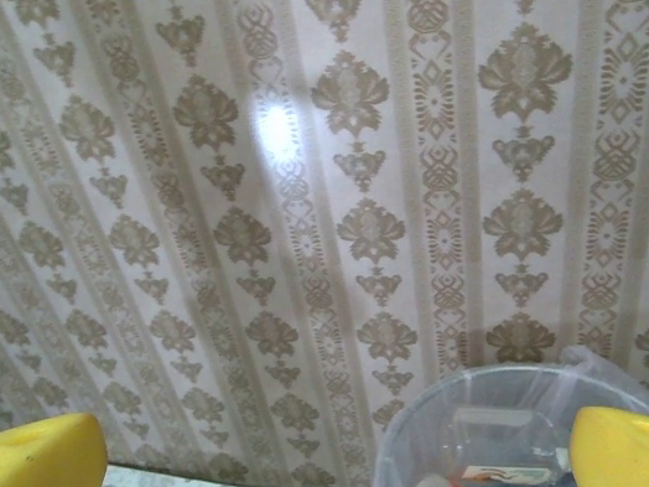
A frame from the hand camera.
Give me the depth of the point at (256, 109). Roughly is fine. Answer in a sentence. The point at (256, 109) sits about 45 cm away.
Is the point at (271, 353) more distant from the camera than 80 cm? nope
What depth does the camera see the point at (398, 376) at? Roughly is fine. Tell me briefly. Around 57 cm.
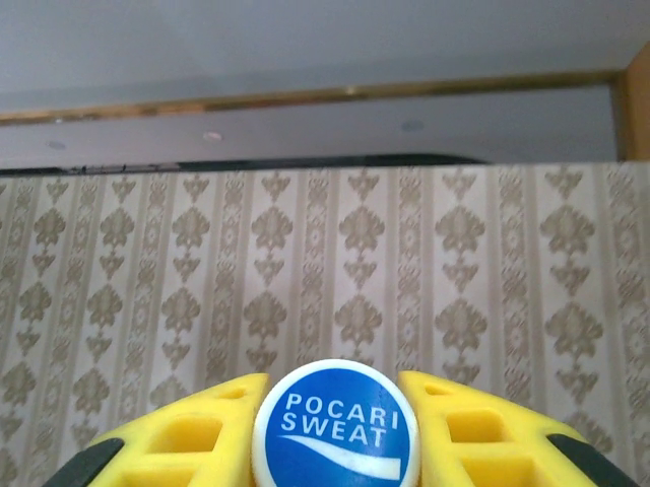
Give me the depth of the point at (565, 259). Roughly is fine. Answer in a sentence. The point at (565, 259) sits about 53 cm away.
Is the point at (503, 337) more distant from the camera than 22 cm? yep
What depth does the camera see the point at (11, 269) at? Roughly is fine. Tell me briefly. Around 71 cm.
